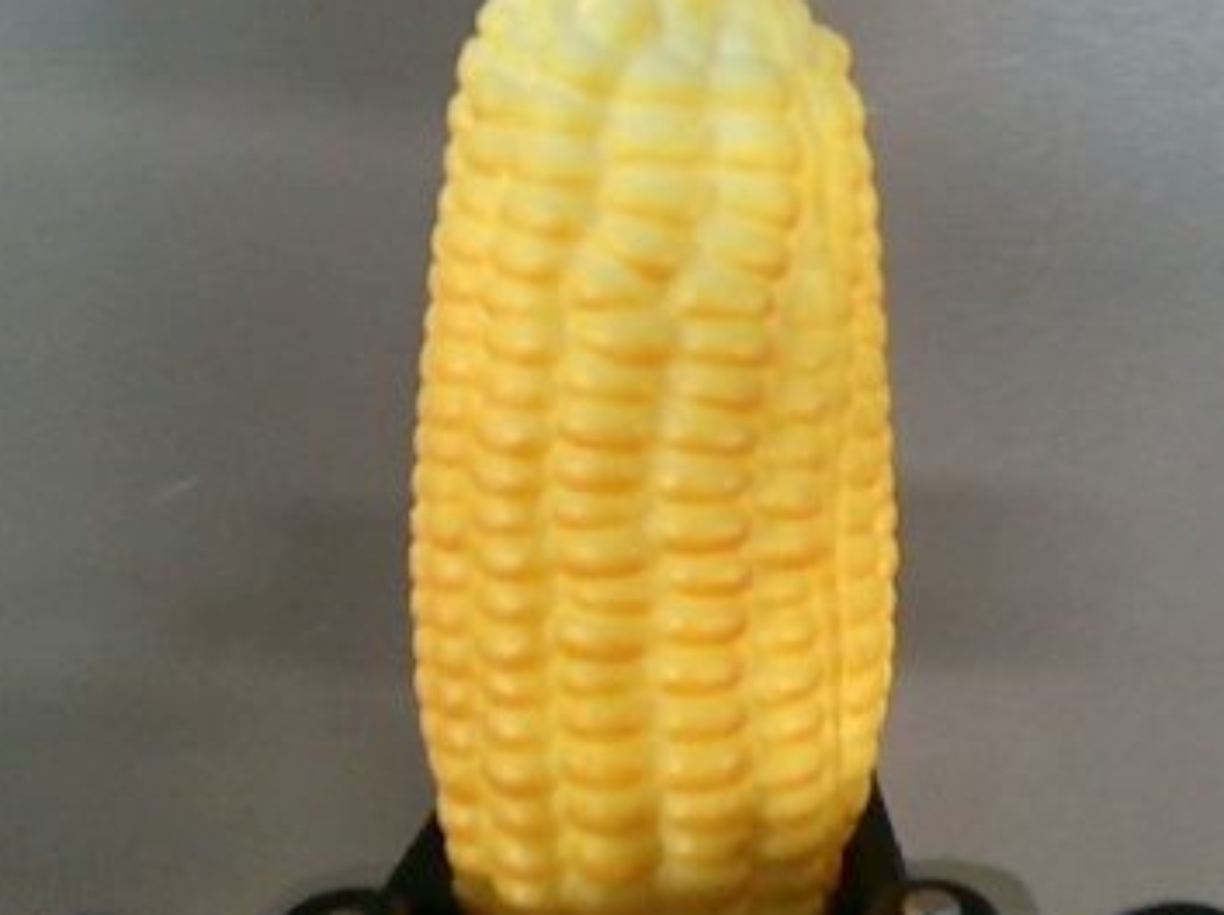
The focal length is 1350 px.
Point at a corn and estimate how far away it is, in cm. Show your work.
Location: (657, 525)
Endpoints: (421, 388), (885, 388)
Apparent size = 885 − 421 = 464 px
Real size ≈ 4.0 cm
Distance = focal length × real size / apparent size = 1350 × 4.0 / 464 = 11.6 cm
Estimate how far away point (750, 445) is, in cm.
10.9
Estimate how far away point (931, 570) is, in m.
0.200
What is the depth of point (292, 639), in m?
0.209
